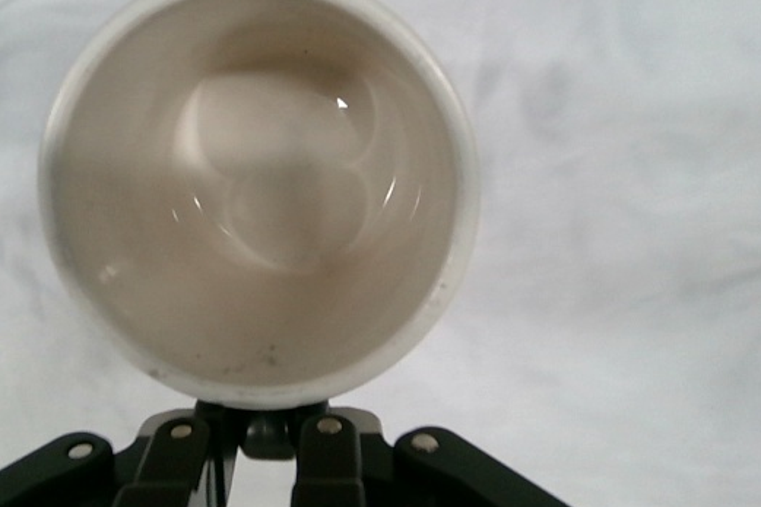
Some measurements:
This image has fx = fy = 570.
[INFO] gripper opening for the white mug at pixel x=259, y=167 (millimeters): 96
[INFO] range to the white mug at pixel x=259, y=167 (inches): 7.9
